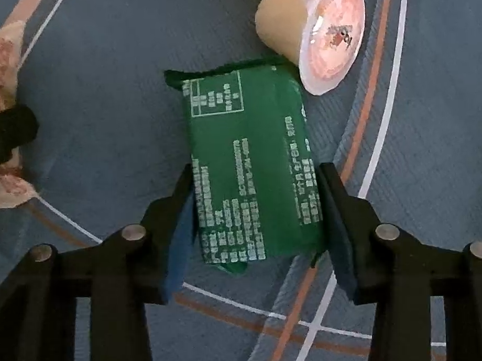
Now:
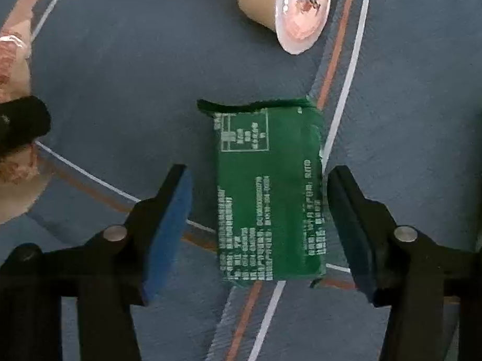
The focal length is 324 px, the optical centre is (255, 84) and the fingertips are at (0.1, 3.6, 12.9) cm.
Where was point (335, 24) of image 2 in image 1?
[367, 59]
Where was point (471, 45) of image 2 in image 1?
out of view
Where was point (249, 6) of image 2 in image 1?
[266, 32]
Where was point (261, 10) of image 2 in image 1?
[279, 37]
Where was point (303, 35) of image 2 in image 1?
[329, 72]
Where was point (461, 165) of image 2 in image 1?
out of view
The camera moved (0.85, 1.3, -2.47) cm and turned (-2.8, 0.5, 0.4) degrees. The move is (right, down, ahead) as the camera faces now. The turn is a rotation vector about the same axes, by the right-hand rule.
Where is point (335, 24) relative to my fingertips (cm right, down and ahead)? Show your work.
Match in image 1: (367, 59)
Lens distortion: too large to triangulate
Depth ≈ 17.6 cm
Right of the camera ≈ 4.5 cm
Down from the camera ≈ -3.3 cm
From the fingertips = (right, down, depth) − fingertips = (4.5, -3.3, 17.6) − (0.1, 3.6, 12.9) = (4.4, -6.9, 4.7) cm
Would closing now pinch that exact spot? no
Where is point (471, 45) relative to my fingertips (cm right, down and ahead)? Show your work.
Match in image 1: out of view, so can't triangulate
Depth ≈ 16.5 cm
Right of the camera ≈ 13.2 cm
Down from the camera ≈ -2.4 cm
From the fingertips = (right, down, depth) − fingertips = (13.2, -2.4, 16.5) − (0.1, 3.6, 12.9) = (13.1, -6.0, 3.6) cm
Would closing now pinch that exact spot? no
